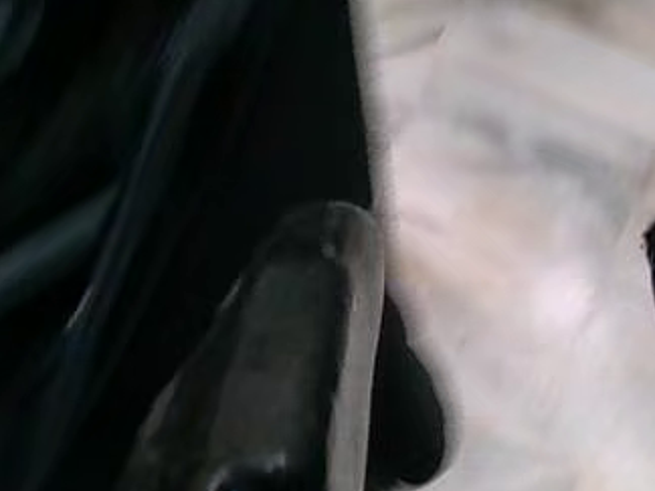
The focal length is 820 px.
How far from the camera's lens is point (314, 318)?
68 mm

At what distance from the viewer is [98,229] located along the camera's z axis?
0.445ft

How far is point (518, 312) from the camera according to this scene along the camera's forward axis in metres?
0.798

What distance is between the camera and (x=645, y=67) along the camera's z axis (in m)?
0.915

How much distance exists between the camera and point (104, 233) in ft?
0.444

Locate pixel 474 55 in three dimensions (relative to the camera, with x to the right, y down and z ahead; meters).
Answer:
(0.177, -0.230, 0.973)

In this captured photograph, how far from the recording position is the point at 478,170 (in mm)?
888

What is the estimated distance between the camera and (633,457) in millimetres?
704

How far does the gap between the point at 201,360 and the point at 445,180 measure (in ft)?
2.757

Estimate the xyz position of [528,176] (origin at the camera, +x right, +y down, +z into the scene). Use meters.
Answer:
(0.219, -0.075, 0.873)

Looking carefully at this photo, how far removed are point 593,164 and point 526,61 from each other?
6.55 inches

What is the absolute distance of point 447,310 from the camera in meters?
0.814

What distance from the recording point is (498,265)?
2.713 ft

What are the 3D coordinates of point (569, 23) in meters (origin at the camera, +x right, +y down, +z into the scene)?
(0.295, -0.272, 0.972)
